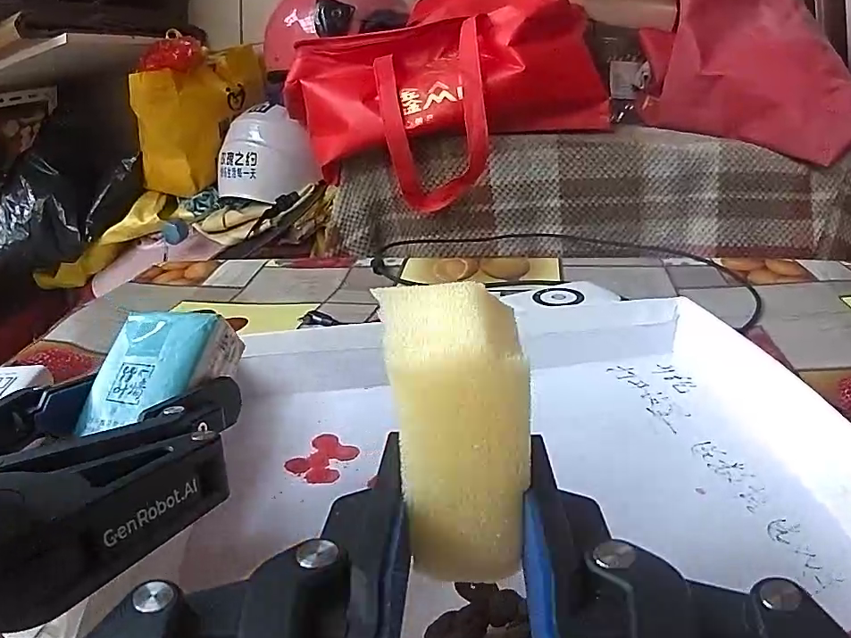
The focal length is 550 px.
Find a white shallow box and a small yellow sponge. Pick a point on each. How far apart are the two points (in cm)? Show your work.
White shallow box: pixel (702, 445), depth ≈ 26.0 cm
Small yellow sponge: pixel (459, 373), depth ≈ 8.9 cm
Gap in the image plane ≈ 13.8 cm
Depth gap = 26.0 − 8.9 = 17.1 cm
Distance = √(gap in the image plane² + depth gap²) = √(13.8² + 17.1²) = 22.0 cm
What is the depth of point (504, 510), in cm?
9.0
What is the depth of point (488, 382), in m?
0.089
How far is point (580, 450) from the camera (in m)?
0.266
